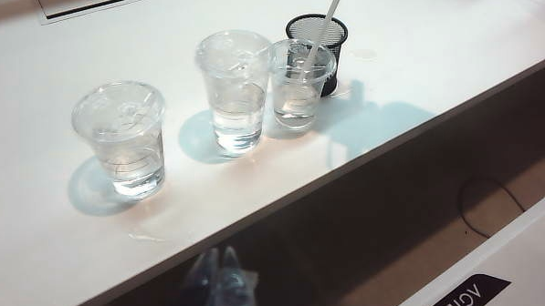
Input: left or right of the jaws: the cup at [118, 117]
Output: left
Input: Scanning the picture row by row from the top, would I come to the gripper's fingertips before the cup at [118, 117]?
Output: no
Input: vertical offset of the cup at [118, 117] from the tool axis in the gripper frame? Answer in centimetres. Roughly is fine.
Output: 15 cm down
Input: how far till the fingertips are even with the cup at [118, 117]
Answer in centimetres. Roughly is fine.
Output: about 31 cm
